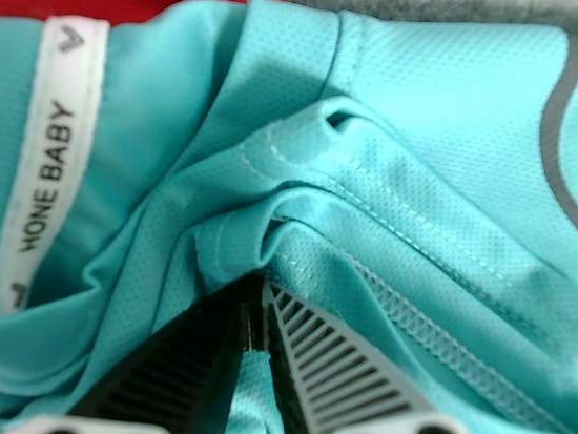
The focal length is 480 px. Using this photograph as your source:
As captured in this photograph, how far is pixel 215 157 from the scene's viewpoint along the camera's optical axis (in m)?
0.112

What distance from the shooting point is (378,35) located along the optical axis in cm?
11.3

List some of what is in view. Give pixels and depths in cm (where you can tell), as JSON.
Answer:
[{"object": "teal shirt", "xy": [364, 208], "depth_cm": 12.6}, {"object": "white neck label", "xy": [48, 155]}]

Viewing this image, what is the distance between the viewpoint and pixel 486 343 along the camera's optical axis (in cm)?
13.2

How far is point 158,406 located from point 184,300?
0.040 metres

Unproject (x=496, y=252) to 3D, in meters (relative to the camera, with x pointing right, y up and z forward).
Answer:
(0.055, -0.009, 0.129)

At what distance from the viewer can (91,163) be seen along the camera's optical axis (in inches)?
4.24

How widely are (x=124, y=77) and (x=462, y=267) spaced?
0.097 m

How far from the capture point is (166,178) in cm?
11.7

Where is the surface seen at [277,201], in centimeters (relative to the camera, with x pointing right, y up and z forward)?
(-0.3, 0.4, 11.7)

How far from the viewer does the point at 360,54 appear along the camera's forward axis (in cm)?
11.2

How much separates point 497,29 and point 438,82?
1.7 centimetres

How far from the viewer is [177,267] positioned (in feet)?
0.393

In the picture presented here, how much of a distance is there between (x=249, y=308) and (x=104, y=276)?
3.7cm

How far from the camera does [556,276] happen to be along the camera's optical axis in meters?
0.133
